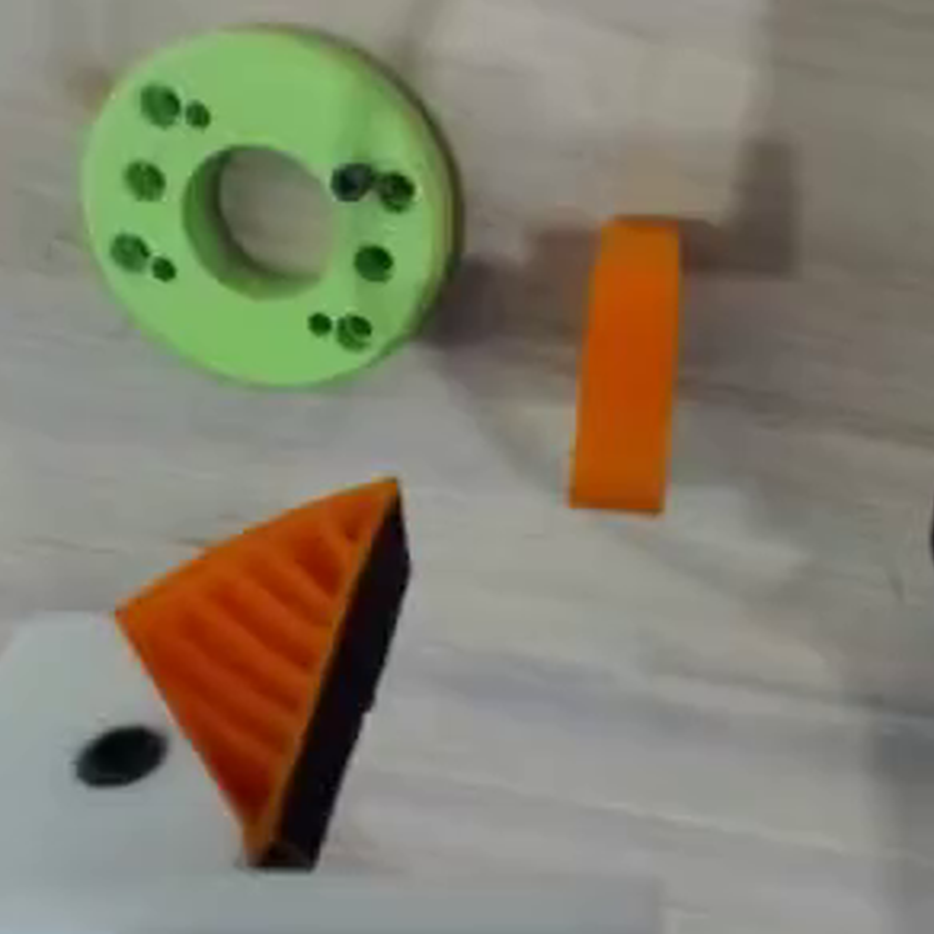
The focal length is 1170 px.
Please work out how wide the green disc near (276,91) is.
A) 9.0 centimetres
B) 5.4 centimetres
=> A) 9.0 centimetres
camera to the green disc near (276,91) distance pls
A) 27.4 centimetres
B) 58.9 centimetres
=> A) 27.4 centimetres
